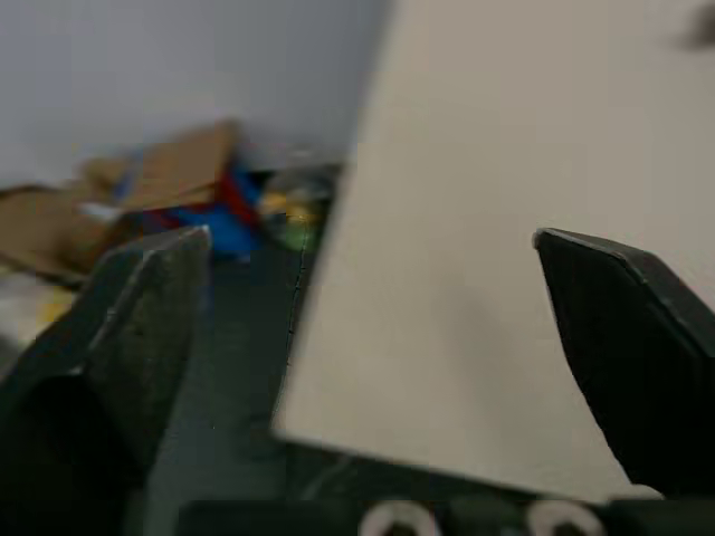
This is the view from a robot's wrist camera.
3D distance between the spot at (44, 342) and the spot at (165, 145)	87.8 centimetres
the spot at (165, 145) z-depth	83.5 centimetres
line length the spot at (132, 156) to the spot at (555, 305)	96.8 centimetres
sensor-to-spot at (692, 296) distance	6.4 centimetres
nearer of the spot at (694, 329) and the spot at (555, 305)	the spot at (694, 329)
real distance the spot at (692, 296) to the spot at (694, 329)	0.9 centimetres
